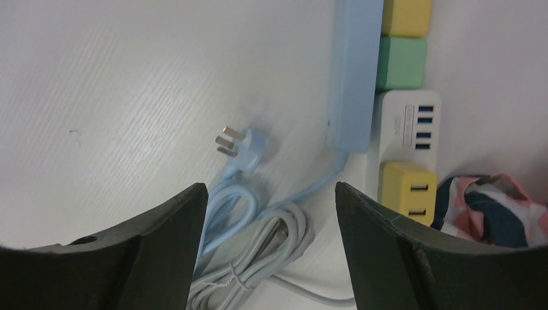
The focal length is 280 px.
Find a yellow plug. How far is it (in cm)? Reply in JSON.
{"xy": [408, 190], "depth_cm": 19.2}
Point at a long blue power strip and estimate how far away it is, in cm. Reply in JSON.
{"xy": [354, 71], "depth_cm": 20.9}
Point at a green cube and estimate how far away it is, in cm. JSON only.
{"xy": [400, 62], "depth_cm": 22.3}
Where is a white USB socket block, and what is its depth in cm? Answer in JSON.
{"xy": [408, 123], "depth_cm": 22.8}
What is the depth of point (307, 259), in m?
0.280
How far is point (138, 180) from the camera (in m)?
0.273
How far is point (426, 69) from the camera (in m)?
0.249
